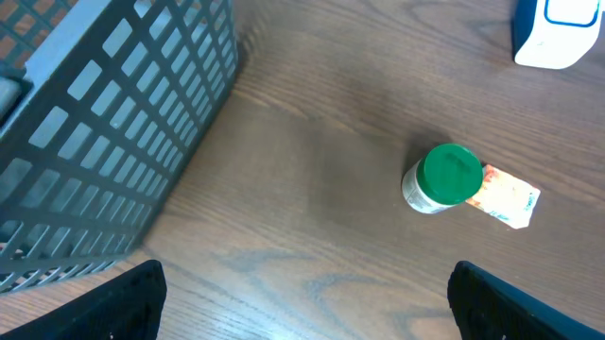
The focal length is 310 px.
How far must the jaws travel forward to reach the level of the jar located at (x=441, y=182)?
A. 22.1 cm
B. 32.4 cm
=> A
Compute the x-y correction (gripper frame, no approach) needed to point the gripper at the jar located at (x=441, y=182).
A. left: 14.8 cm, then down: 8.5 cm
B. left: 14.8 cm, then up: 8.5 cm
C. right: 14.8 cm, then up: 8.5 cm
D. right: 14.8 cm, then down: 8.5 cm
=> D
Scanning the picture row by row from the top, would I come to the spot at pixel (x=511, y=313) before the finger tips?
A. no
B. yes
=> A
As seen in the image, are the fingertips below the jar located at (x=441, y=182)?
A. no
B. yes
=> B
